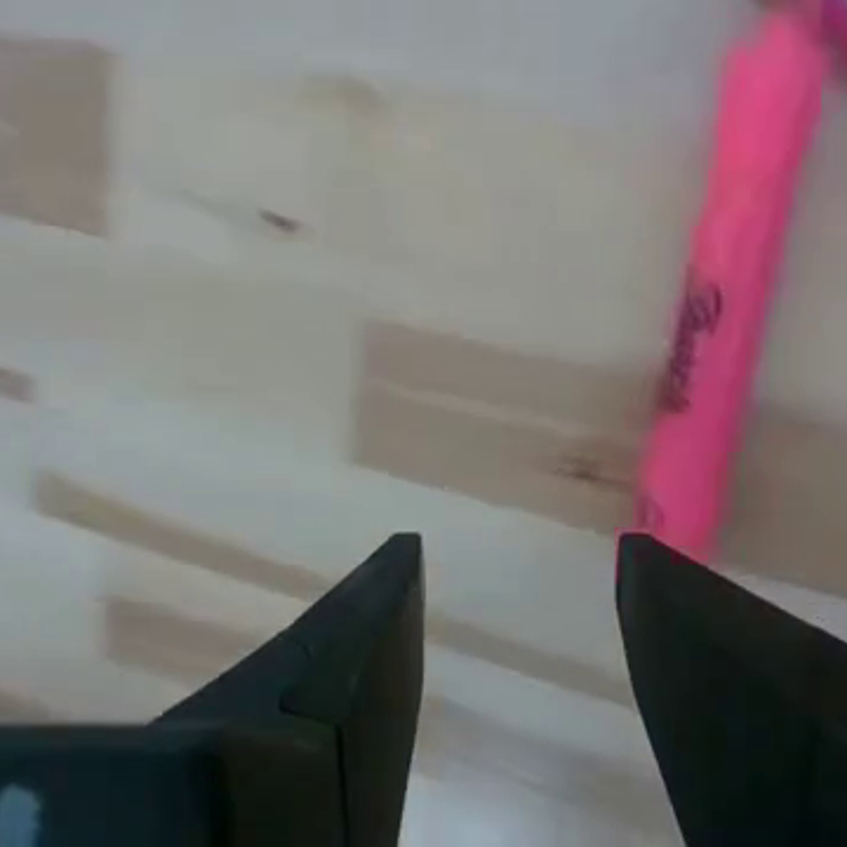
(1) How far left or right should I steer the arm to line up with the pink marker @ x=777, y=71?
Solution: right: 4.5 cm
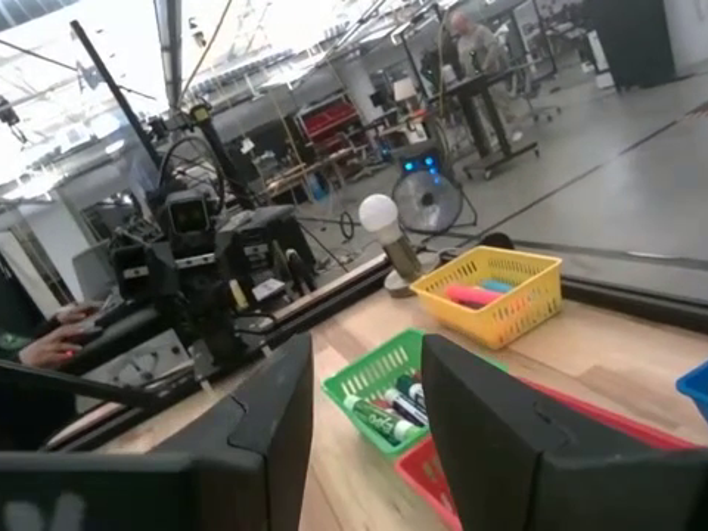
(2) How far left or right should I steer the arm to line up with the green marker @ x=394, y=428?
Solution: right: 5.1 cm
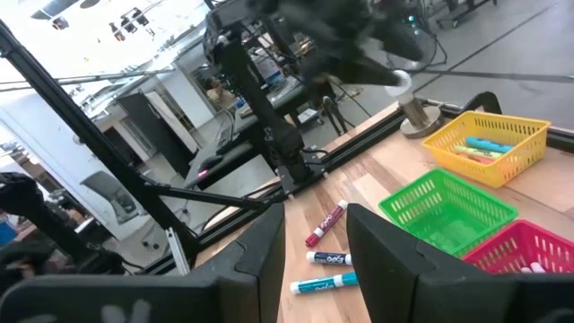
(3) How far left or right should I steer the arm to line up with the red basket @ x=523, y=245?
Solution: right: 23.9 cm
